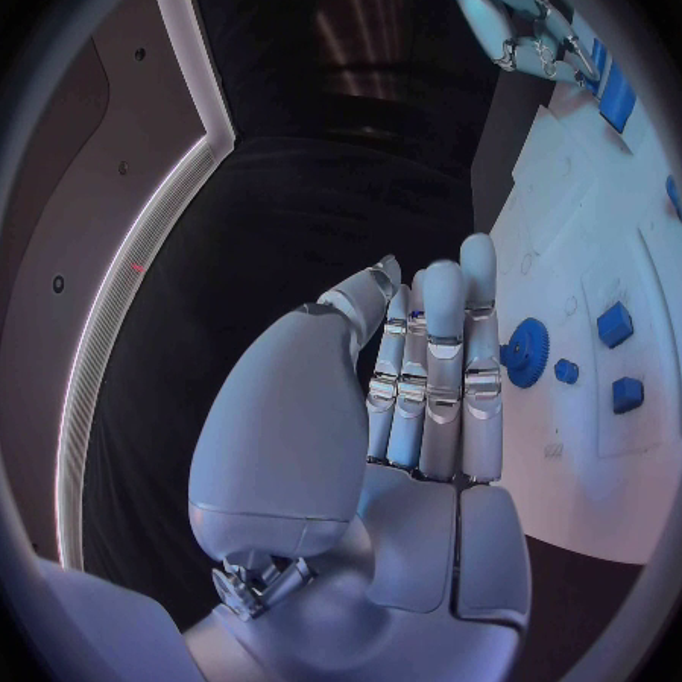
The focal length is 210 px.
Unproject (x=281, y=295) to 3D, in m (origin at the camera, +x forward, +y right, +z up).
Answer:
(0.811, -0.238, 0.146)

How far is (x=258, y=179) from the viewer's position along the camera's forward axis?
3.688 ft

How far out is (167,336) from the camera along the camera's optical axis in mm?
821

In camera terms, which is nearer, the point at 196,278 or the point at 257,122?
the point at 196,278

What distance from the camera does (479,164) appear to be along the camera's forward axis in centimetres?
36.2

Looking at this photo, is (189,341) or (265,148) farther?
(265,148)

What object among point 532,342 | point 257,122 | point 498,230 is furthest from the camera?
point 257,122

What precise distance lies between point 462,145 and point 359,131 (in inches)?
26.01

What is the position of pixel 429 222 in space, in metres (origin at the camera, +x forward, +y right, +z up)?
(0.848, 0.402, 0.437)

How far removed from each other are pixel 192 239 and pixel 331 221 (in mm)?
882

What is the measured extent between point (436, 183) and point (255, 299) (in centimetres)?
103.5

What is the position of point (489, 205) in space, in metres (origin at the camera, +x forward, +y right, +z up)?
(0.294, 0.273, 0.201)

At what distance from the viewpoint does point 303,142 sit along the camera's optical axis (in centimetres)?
122.0

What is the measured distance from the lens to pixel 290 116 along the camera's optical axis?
1.166 m

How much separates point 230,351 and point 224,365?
0.050 m

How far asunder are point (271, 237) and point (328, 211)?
0.967ft

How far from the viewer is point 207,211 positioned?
3.637ft

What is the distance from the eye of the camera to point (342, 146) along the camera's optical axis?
1.132 meters

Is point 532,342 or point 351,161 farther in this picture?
point 351,161

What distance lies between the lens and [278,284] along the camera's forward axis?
830 mm

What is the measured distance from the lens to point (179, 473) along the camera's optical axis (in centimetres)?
62.0

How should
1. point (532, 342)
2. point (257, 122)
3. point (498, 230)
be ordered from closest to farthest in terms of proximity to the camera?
point (532, 342)
point (498, 230)
point (257, 122)

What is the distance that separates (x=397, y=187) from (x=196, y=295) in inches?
43.26
